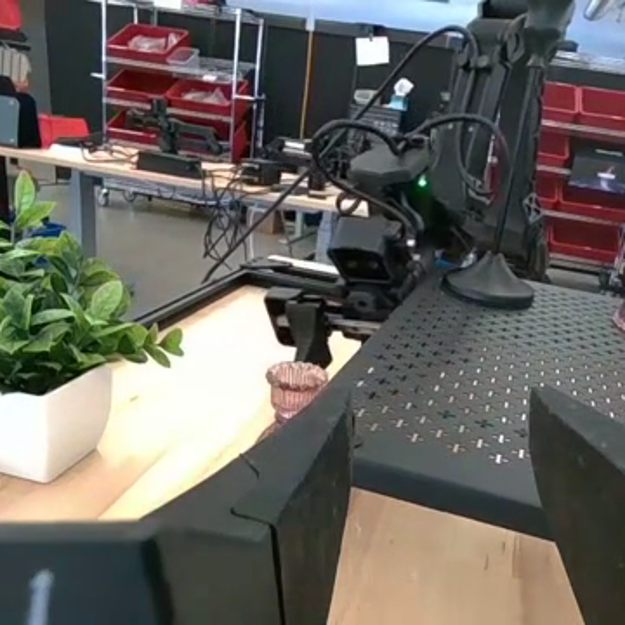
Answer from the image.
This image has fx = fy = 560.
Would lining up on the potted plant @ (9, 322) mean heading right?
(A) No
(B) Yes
(A)
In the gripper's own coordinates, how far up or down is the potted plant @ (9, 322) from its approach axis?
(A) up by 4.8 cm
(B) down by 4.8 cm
(B)
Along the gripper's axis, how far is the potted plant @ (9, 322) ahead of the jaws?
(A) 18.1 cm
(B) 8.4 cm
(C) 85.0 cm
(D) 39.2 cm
(A)
